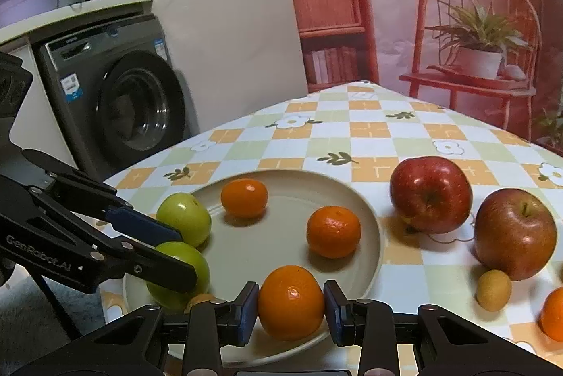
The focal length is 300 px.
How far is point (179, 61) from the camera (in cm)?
113.7
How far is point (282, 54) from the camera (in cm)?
105.5
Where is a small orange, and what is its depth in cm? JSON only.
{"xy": [290, 298], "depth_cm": 12.9}
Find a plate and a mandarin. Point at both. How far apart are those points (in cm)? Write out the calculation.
Plate: at (239, 253), depth: about 24.2 cm
Mandarin: at (333, 227), depth: about 20.3 cm
Offset across the image: about 7.4 cm
Depth offset = 24.2 - 20.3 = 3.9 cm
Distance = sqrt(offset across the image^2 + depth offset^2) = sqrt(7.4^2 + 3.9^2) = 8.4 cm
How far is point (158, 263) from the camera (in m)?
0.157
